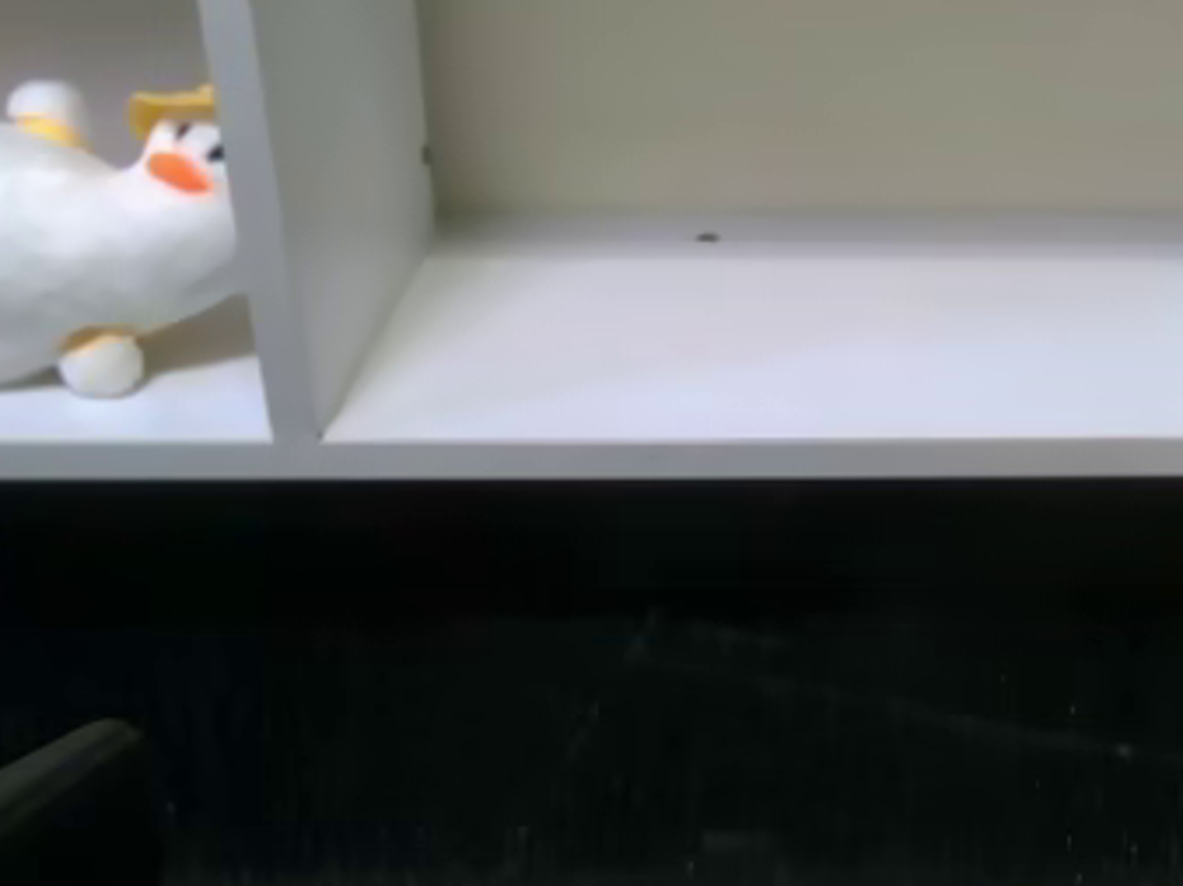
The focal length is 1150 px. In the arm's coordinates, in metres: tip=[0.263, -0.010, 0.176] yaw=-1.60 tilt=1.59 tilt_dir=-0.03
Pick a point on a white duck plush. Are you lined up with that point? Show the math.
White duck plush: at (36, 253)
Going straight down, the gripper lands: below the image
Offset right in the image: about -0.189 m
Offset up in the image: about 0.220 m
Image right, in the arm's axes = (cos(yaw), sin(yaw)) = (cos(-1.60), sin(-1.60)) = (-0.029, -1.000)
Image up, in the arm's axes = (-sin(yaw), cos(yaw)) = (1.000, -0.029)
Move = offset right * image right + offset up * image up = -0.189 * (-0.029, -1.000) + 0.220 * (1.000, -0.029) = (0.225, 0.183) m
Goal = tip + move = (0.263, -0.010) + (0.225, 0.183) = (0.488, 0.173) m
Length of the move = sqrt(0.225^2 + 0.183^2) = 0.290 m
Lined up (within 0.02 m)? 0.290 >= 0.02, so no
